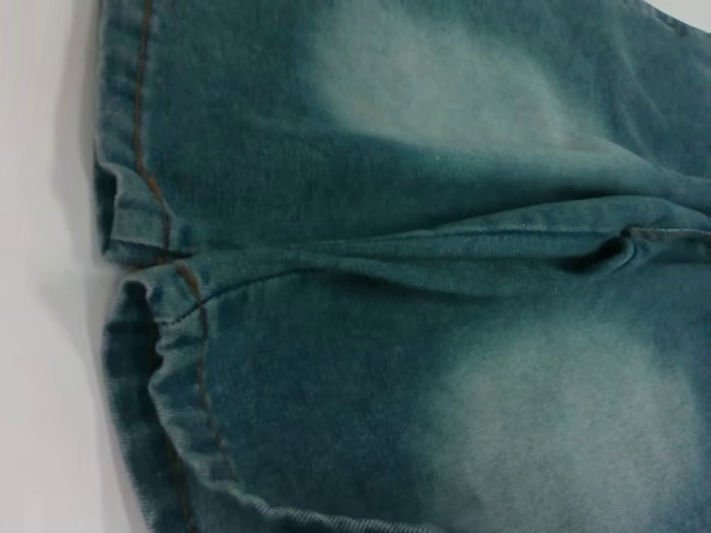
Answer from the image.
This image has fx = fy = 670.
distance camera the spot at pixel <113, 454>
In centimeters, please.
18.8 cm from the camera.
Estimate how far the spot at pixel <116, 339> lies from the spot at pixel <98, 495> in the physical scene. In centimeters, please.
It comes to 4.2 cm.
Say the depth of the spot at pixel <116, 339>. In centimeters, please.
Depth: 19.2 cm.
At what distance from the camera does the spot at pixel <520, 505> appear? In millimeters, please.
Its depth is about 256 mm.
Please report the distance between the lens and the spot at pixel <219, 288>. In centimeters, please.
It's about 20.3 cm away.
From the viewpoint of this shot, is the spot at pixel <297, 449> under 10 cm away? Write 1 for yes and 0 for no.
0
